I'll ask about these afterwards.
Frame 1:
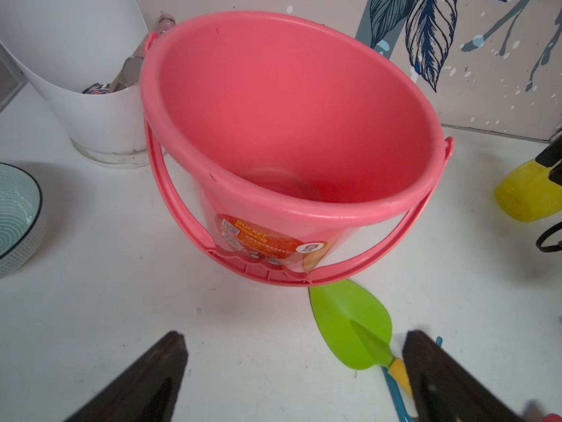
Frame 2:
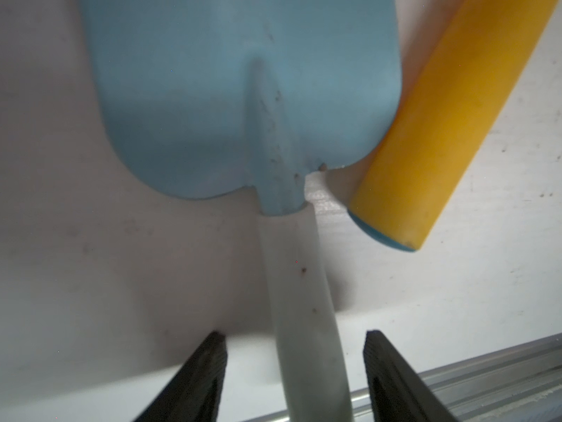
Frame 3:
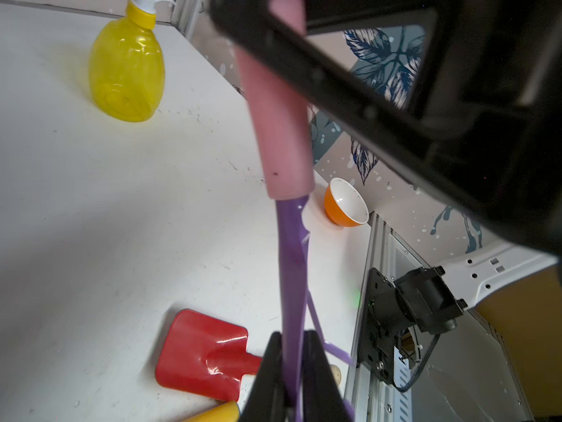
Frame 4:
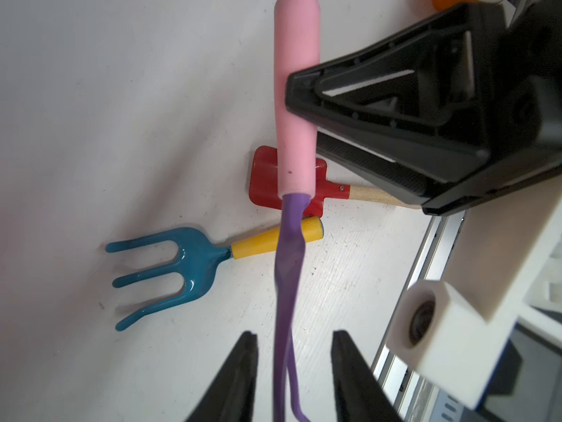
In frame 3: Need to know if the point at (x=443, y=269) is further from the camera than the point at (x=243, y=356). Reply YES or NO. YES
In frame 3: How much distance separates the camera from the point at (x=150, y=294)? About 266 millimetres from the camera.
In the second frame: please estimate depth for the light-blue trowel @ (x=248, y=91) I'd say 63 millimetres.
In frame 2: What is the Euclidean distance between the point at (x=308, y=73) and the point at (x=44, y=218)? That's roughly 79 millimetres.
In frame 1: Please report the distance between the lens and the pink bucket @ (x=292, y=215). About 110 millimetres from the camera.
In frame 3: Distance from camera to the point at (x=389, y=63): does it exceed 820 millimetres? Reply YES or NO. NO
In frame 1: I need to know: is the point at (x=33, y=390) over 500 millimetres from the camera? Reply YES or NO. NO
